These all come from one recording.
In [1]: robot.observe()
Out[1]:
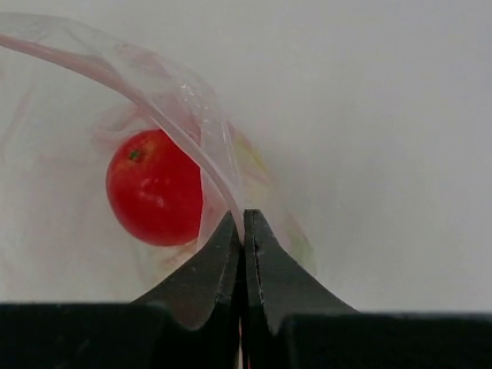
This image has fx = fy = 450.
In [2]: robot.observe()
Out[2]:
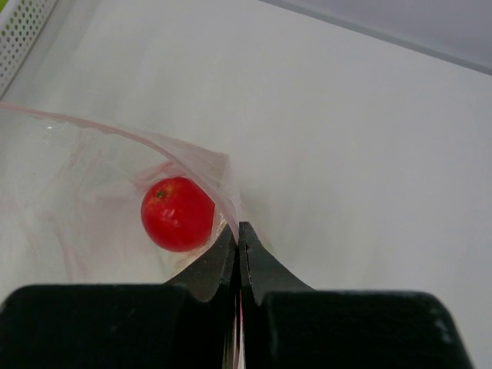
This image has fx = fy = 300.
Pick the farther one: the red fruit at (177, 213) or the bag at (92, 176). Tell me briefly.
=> The bag sits farther back.
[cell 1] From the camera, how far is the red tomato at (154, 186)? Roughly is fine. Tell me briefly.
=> It's 0.28 m away.
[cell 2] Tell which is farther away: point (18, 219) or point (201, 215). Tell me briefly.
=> Point (18, 219) is more distant.
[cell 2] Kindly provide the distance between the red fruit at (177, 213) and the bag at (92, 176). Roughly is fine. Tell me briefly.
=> About 0.20 m.
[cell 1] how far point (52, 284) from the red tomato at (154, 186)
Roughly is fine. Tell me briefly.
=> It's about 0.17 m.
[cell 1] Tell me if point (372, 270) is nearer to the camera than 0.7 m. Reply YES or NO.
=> YES
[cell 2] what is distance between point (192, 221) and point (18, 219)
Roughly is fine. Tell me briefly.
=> It comes to 0.27 m.
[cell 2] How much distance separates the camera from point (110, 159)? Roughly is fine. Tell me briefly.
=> It's about 0.44 m away.
